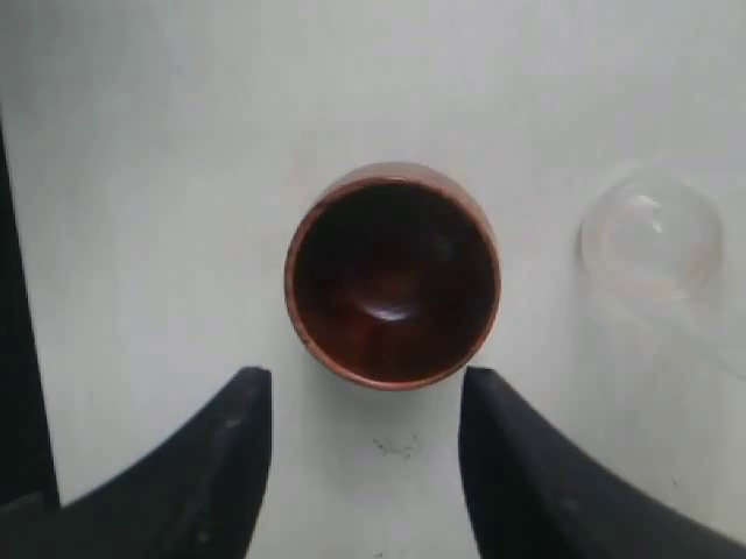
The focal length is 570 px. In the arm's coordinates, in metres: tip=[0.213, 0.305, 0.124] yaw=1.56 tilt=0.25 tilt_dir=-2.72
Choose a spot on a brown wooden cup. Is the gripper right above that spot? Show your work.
Brown wooden cup: pixel (392, 264)
Spot straight below the gripper: (394, 294)
Error right in the picture ≈ -0.002 m
Error up in the picture ≈ 0.012 m
Picture right, in the arm's axes = (cos(yaw), sin(yaw)) = (cos(1.56), sin(1.56)) = (0.011, 1.000)
Picture up, in the arm's axes = (-sin(yaw), cos(yaw)) = (-1.000, 0.011)
Move = error right · picture right + error up · picture up = -0.002 · (0.011, 1.000) + 0.012 · (-1.000, 0.011) = (-0.012, -0.002) m
Goal = tip + move = (0.213, 0.305) + (-0.012, -0.002) = (0.201, 0.303) m
Distance to move = √((-0.012)² + (-0.002)²) = 0.012 m
Lined up (within 0.02 m)? 0.012 < 0.02, so yes
